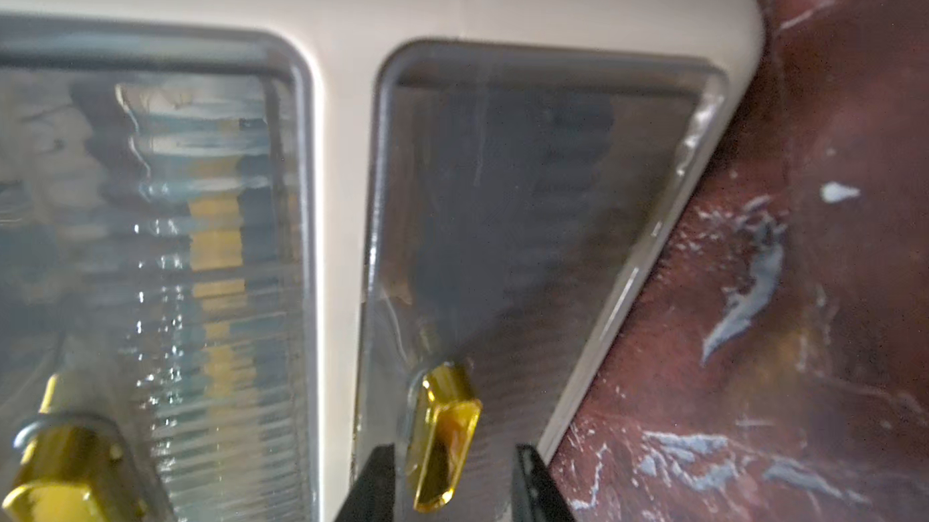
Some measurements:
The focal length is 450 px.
Q: left/right + up/down from the tool axis to the bottom drawer at (x=548, y=232)
Use centimetres. No need to be exact. Leave out the unit. Count left and up as positive.
A: [-2, +4]
Q: Tell me how much farther the gripper must advance to line up with the bottom drawer at (x=548, y=232). Use centimetres. No need to be exact. Leave out the unit.
A: 2
